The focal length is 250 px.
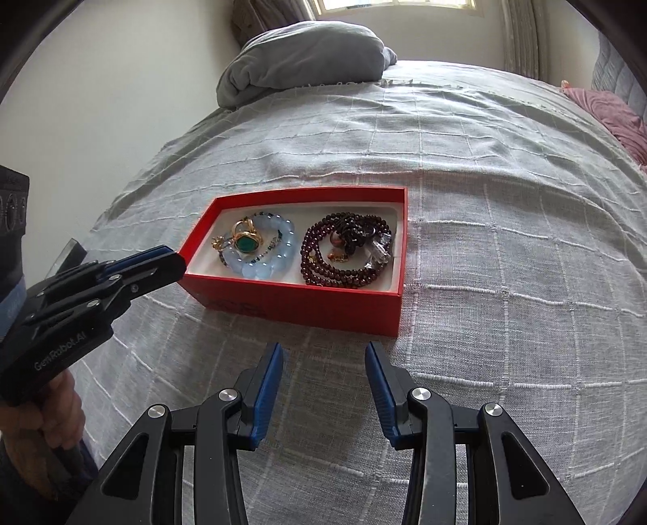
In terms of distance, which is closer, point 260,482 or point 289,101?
point 260,482

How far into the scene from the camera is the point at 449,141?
0.28 m

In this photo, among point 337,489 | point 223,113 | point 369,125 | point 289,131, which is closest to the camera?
point 337,489

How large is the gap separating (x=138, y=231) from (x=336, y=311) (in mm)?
435

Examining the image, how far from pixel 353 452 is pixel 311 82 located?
0.85m

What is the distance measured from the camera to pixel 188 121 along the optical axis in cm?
123.7

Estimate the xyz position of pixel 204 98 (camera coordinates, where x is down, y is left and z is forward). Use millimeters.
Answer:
(-1347, 874, 1273)

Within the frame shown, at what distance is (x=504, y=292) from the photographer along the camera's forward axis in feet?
0.51

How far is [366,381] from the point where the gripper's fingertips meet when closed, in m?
0.04

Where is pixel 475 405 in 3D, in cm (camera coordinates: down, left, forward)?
(7.7, -9.6, 12.4)

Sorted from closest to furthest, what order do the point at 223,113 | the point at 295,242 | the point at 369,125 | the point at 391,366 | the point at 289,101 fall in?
the point at 391,366 → the point at 295,242 → the point at 369,125 → the point at 289,101 → the point at 223,113

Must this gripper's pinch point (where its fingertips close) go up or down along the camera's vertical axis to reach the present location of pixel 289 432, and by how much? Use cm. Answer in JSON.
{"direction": "down", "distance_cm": 6.3}

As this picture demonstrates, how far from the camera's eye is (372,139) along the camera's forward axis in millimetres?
321

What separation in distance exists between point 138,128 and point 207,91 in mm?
645

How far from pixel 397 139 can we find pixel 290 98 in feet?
1.57

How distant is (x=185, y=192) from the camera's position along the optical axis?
387 mm

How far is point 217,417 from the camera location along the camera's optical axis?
0.07 meters

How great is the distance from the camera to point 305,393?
6.24 inches

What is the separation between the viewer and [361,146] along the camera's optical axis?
0.32 metres

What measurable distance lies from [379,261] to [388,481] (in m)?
0.14

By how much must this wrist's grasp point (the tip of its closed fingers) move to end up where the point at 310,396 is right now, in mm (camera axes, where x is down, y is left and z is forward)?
(39, 11, 27)

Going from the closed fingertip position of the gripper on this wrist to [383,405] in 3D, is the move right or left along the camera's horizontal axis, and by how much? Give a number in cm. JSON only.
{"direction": "right", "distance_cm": 2.0}

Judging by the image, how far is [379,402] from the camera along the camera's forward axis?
84 millimetres

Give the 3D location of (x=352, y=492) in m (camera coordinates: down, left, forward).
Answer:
(0.127, -0.016, 0.113)

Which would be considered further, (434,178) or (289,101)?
(289,101)

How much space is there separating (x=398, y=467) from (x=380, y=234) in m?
0.15

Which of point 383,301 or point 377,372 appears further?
point 383,301
